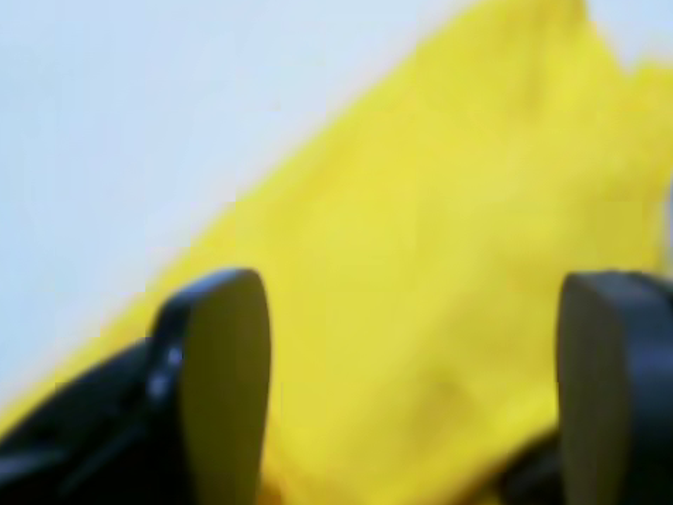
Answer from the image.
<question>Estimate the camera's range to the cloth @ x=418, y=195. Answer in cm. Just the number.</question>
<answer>22.4</answer>
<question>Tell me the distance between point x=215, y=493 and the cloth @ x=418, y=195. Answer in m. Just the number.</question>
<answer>0.143</answer>
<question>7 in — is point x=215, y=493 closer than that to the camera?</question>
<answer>yes</answer>
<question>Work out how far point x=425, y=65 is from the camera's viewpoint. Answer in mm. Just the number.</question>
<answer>248</answer>
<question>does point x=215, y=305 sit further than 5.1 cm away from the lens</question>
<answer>yes</answer>
